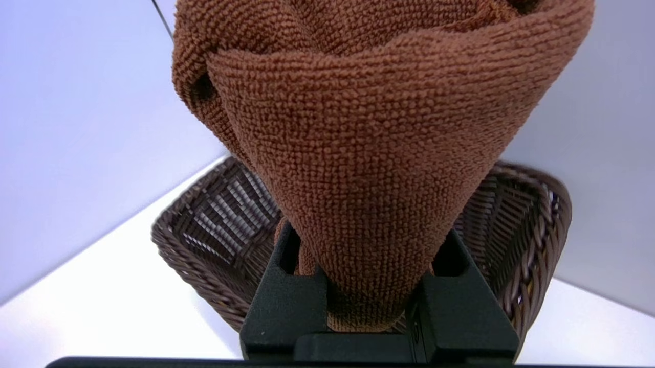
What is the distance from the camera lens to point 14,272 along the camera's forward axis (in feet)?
1.41

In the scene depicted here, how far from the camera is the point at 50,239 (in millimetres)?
447

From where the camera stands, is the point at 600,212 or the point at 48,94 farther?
the point at 48,94

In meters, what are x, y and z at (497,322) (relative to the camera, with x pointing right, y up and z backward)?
(0.036, -0.029, -0.070)

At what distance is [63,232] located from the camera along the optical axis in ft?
1.49

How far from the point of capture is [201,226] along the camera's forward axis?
13.17 inches

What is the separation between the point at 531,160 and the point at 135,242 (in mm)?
486

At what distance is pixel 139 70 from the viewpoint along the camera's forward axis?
1.507ft

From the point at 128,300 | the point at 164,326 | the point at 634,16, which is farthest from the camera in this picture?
the point at 128,300

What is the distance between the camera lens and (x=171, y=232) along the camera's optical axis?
29.7cm

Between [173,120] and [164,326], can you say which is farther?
[173,120]

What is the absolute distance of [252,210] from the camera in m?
0.37

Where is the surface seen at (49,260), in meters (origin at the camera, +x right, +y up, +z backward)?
(-0.388, -0.103, -0.454)

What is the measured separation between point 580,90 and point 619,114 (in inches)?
0.91

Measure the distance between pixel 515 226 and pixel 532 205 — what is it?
23 millimetres

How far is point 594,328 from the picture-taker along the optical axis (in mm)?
239

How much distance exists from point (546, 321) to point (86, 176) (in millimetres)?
554

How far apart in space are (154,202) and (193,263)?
33.5cm

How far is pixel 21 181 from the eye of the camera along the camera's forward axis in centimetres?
40.6

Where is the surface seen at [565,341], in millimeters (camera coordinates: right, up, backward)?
(169, -112, -237)

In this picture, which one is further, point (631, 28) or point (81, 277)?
point (81, 277)

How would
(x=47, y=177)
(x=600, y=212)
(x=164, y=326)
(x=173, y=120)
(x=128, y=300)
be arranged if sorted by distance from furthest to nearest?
(x=173, y=120) → (x=47, y=177) → (x=128, y=300) → (x=164, y=326) → (x=600, y=212)

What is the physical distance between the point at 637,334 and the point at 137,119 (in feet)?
1.93
